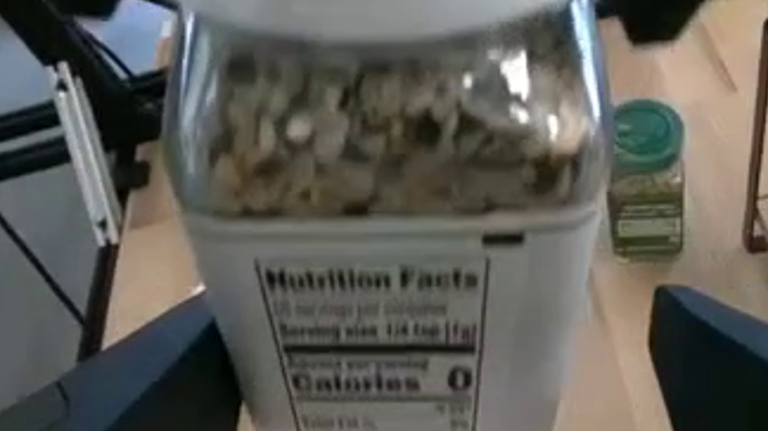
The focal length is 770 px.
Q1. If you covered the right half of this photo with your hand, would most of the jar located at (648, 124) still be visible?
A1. No.

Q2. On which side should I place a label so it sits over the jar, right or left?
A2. Right.

